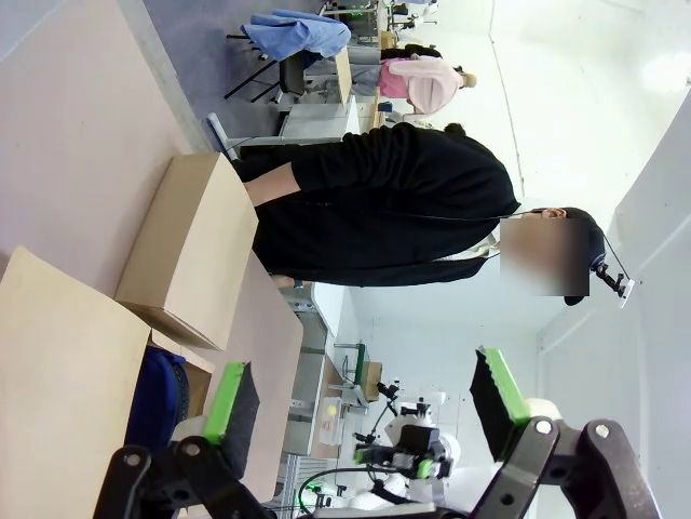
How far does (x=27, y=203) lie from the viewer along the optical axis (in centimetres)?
29.4

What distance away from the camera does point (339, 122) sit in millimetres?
2372

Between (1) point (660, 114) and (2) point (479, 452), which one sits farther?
(2) point (479, 452)

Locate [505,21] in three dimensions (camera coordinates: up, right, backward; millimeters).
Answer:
(2258, 1486, -2919)

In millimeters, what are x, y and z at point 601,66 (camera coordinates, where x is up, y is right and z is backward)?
(1912, 2472, -2846)

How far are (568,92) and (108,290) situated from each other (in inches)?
146.17

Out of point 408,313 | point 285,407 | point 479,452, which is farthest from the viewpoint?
point 408,313

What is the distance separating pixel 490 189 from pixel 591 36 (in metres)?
3.401

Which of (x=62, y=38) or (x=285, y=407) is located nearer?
(x=62, y=38)

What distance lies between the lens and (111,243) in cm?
43.0

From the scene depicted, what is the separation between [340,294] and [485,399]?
70.96 inches

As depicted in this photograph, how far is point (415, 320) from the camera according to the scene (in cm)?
402.9

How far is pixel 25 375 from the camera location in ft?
0.735

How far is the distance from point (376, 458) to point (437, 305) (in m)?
3.306

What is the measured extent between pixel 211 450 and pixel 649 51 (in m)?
4.278

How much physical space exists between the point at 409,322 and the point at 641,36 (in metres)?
3.872

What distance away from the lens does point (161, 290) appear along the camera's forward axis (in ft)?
1.415

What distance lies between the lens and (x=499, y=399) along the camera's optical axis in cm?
10.4

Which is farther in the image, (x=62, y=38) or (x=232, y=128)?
(x=232, y=128)

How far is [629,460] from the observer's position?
0.067 meters

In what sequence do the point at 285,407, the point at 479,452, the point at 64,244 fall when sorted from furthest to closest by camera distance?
1. the point at 479,452
2. the point at 285,407
3. the point at 64,244

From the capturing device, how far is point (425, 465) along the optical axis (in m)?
0.536

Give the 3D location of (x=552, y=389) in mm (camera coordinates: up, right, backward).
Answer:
(-1186, 1973, -3248)
